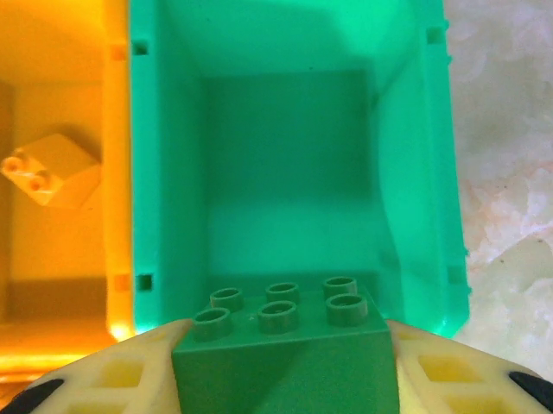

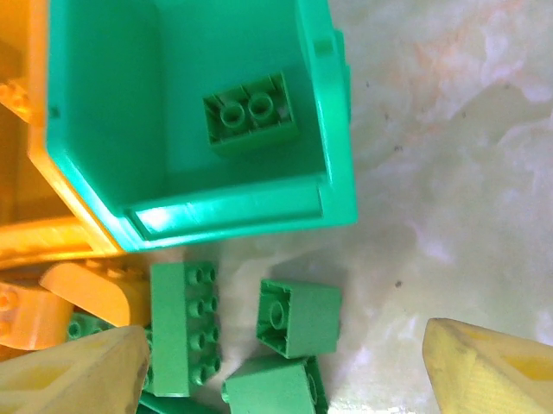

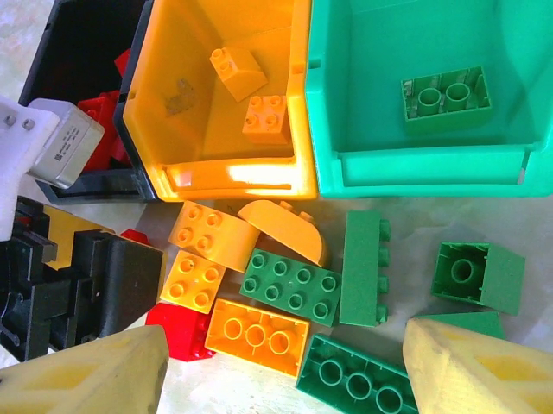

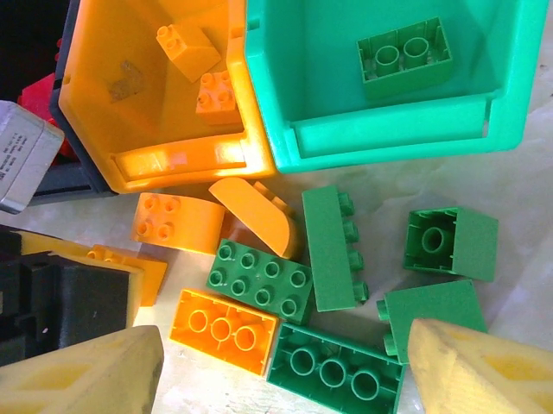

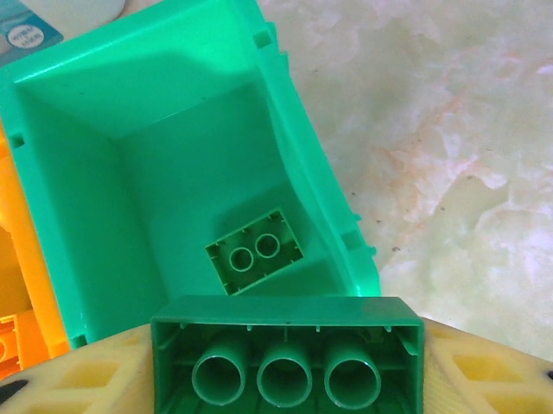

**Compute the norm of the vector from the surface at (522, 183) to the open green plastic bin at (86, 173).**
244 mm

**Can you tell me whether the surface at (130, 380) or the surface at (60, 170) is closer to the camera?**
The surface at (130, 380)

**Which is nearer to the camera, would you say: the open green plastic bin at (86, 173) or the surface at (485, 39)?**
The open green plastic bin at (86, 173)

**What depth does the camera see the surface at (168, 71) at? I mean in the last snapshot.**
175 mm

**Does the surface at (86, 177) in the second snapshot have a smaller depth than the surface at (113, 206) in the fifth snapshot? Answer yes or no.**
Yes

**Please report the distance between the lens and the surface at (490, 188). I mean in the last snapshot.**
200 mm

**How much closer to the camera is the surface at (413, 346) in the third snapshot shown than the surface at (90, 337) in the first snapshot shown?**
75 mm

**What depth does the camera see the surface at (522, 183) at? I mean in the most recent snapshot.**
198 mm

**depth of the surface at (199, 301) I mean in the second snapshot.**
175 mm

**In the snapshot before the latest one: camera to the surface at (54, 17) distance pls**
295 mm

